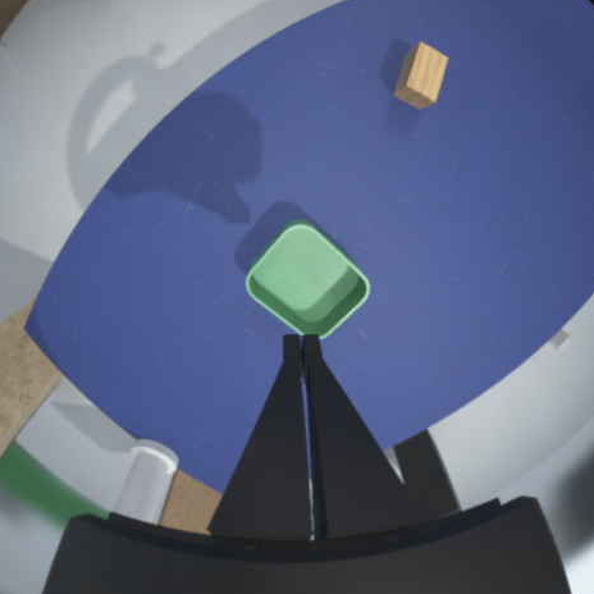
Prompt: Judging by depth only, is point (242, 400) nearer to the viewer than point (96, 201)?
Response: No.

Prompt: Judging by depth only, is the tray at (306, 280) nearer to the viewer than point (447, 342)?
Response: Yes.

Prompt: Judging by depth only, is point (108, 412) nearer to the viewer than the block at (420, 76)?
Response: No.

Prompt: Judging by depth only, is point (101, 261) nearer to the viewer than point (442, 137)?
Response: No.

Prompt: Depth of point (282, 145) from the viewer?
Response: About 8.4 inches.

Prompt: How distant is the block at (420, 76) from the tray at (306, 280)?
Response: About 8.7 inches.

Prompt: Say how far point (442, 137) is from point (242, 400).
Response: About 15.0 inches.

